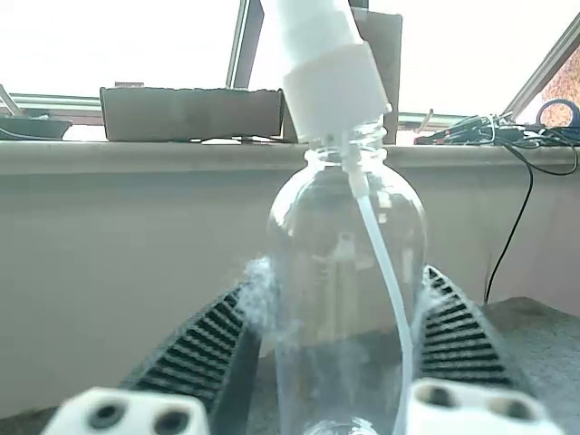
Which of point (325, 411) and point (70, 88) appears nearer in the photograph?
point (325, 411)

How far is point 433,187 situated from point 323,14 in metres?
0.550

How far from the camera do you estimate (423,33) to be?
841 mm

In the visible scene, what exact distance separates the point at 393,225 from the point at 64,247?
39.8 centimetres

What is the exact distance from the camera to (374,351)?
0.356ft

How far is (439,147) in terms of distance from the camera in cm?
57.8

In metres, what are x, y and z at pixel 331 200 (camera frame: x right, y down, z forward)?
(0.011, -0.004, 0.106)

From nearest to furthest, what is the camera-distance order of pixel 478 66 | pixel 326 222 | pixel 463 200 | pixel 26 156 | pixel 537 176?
pixel 326 222 → pixel 26 156 → pixel 463 200 → pixel 537 176 → pixel 478 66

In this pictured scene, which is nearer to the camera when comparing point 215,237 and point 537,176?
point 215,237

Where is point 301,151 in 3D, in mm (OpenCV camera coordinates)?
(14, -76, 479)

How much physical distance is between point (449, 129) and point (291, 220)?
1.993 feet

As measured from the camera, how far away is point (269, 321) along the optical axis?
0.114 meters

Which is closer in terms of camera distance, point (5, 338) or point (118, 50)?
point (5, 338)

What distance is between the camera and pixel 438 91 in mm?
896

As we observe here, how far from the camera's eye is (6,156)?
1.162ft

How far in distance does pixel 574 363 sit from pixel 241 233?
0.433 meters

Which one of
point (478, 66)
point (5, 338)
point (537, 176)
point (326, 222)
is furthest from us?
point (478, 66)

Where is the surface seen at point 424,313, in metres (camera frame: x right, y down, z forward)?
(0.035, 0.025, 0.105)

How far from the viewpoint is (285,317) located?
115 millimetres

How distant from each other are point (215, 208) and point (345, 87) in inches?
15.23

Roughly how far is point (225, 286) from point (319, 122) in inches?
16.15

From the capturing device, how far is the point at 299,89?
103 millimetres

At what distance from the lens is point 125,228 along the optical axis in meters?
0.435
